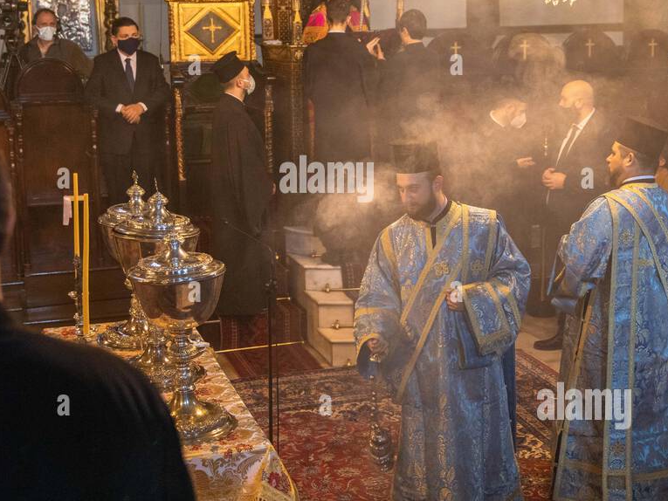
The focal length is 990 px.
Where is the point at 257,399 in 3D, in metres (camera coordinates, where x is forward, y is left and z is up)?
(6.47, 0.50, -0.97)

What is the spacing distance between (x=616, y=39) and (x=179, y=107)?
7560 mm

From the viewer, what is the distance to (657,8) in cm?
1082

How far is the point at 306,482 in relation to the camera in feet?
17.4

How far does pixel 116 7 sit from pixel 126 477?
37.9 feet

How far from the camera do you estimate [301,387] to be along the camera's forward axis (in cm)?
667

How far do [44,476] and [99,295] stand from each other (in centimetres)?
654

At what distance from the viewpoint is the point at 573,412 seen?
16.0ft

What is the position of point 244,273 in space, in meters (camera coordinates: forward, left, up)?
(7.63, 0.68, -0.18)

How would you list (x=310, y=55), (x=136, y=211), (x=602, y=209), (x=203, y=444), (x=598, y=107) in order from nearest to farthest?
(x=203, y=444) < (x=136, y=211) < (x=602, y=209) < (x=310, y=55) < (x=598, y=107)

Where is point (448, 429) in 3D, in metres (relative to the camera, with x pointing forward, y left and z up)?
(4.26, -0.49, -0.76)

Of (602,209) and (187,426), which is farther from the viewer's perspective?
(602,209)

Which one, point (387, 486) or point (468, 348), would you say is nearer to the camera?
point (468, 348)

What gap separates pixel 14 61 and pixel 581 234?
6899 mm

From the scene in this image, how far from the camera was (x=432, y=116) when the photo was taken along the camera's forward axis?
26.4ft

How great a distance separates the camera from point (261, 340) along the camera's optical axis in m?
7.75

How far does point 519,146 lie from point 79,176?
375 centimetres

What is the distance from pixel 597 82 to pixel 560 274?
524 cm

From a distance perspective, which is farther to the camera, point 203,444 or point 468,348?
point 468,348

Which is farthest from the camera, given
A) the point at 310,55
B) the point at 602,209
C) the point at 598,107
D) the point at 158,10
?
the point at 158,10

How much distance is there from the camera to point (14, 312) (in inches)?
305

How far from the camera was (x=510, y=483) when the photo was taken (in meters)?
4.45

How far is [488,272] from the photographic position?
4425 mm
